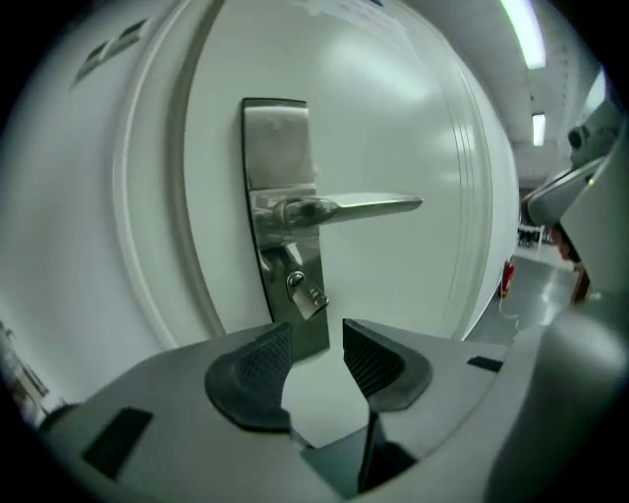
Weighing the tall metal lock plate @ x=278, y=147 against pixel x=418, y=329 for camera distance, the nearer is the tall metal lock plate @ x=278, y=147.
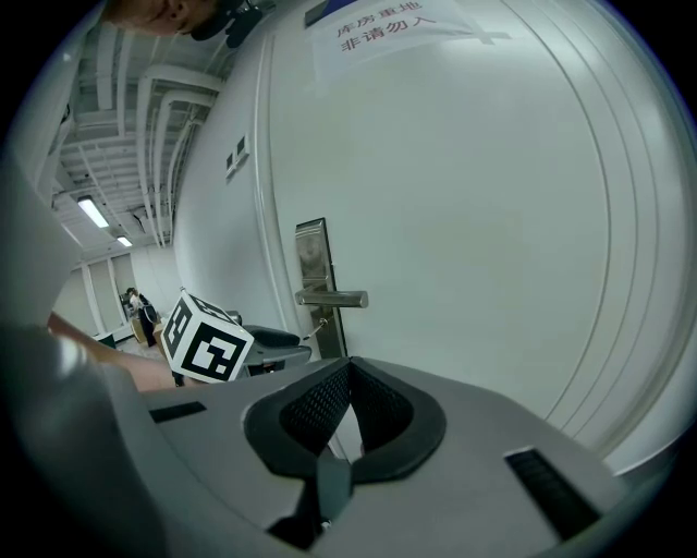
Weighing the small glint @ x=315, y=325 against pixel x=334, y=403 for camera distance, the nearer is pixel x=334, y=403.
